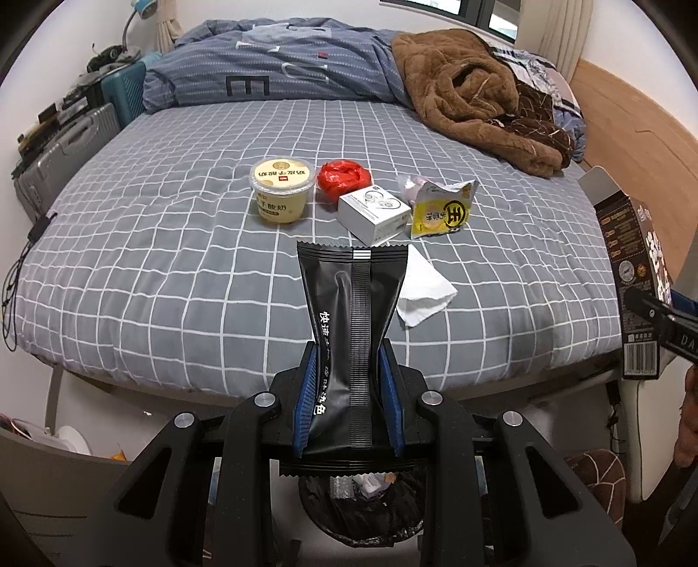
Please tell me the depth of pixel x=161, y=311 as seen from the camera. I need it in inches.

~10.0 in

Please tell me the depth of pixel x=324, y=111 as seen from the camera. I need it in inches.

~26.6 in

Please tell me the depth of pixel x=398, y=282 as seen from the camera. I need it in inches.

~5.2 in

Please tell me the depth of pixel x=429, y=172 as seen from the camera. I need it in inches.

~19.0 in

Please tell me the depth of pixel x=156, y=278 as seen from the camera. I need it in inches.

~10.8 in

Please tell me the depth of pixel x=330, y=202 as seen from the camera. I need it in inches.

~15.4 in

